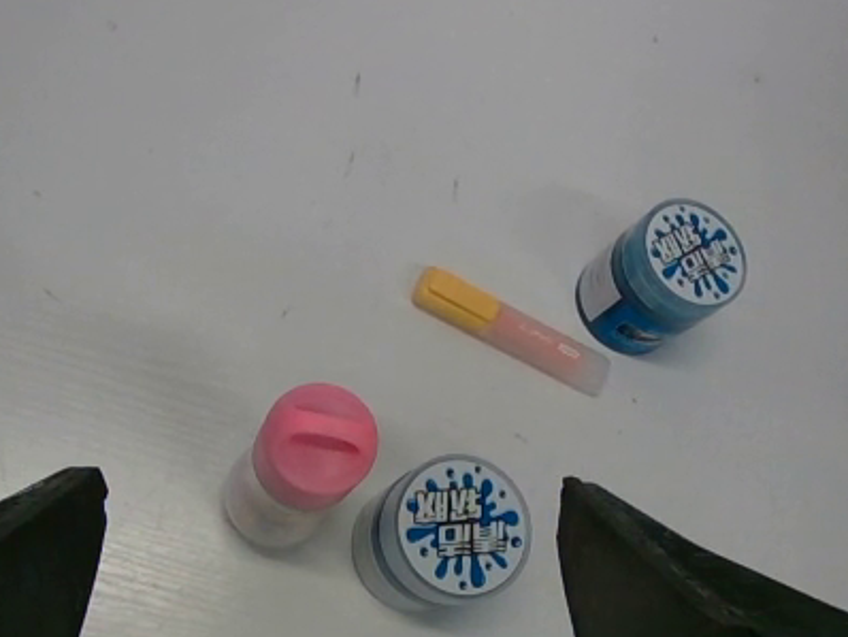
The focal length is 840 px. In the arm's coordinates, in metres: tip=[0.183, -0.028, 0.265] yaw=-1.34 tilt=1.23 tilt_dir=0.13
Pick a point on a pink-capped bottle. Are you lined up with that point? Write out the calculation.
Pink-capped bottle: pixel (314, 448)
Where the gripper would land if lowered straight down: (196, 614)
Offset right in the picture ≈ 0.025 m
Offset up in the picture ≈ 0.046 m
Picture right, in the arm's axes = (cos(yaw), sin(yaw)) = (cos(-1.34), sin(-1.34)) = (0.229, -0.973)
Picture up, in the arm's axes = (-sin(yaw), cos(yaw)) = (0.973, 0.229)
Move = offset right × picture right + offset up × picture up = 0.025 × (0.229, -0.973) + 0.046 × (0.973, 0.229) = (0.050, -0.014) m
Goal = tip + move = (0.183, -0.028) + (0.050, -0.014) = (0.233, -0.042) m
Length of the move = √(0.050² + (-0.014)²) = 0.052 m
Lined up (within 0.02 m)? 0.052 ≥ 0.02, so no
